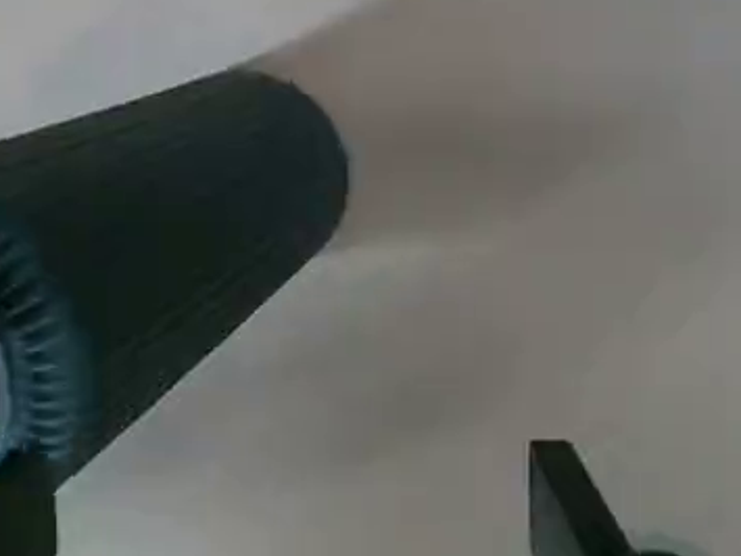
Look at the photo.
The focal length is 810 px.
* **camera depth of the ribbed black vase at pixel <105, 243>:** 19.6 cm
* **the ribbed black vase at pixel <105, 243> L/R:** left
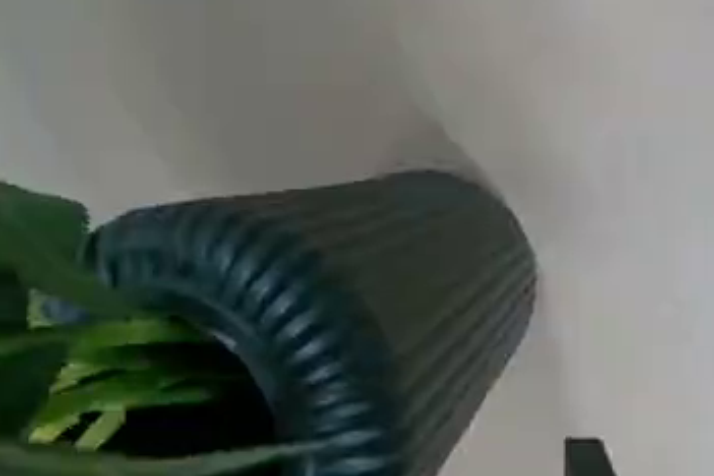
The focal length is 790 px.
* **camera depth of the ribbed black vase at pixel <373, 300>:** 17.8 cm
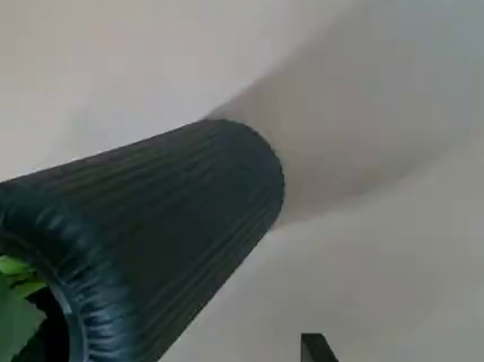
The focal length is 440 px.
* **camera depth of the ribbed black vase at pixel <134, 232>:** 15.1 cm
